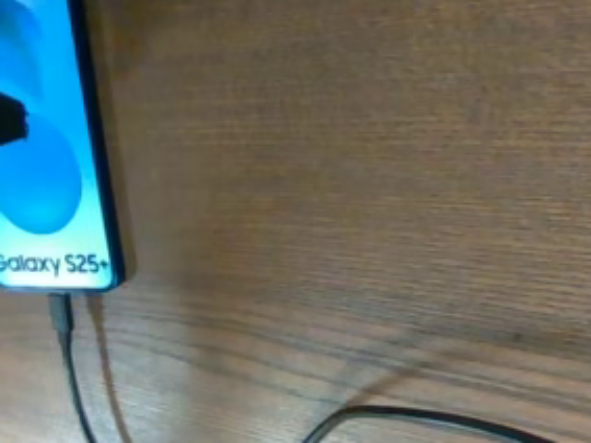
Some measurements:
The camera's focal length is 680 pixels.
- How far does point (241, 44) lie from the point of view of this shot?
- The camera is 10.2 inches from point (241, 44).
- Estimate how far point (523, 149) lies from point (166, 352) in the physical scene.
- About 7.5 inches.
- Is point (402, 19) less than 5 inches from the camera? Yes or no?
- no
